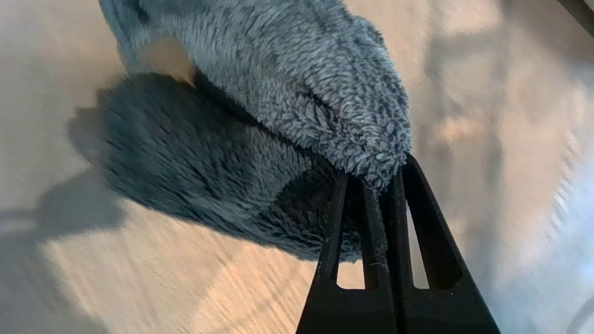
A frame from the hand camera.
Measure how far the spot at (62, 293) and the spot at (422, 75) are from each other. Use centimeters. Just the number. 33.5
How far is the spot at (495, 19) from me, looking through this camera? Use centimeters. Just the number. 38.8
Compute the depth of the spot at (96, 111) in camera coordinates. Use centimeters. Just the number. 27.5
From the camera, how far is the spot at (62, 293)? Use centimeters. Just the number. 31.3
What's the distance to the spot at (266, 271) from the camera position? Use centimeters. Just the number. 40.3
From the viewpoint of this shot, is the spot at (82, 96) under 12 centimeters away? no
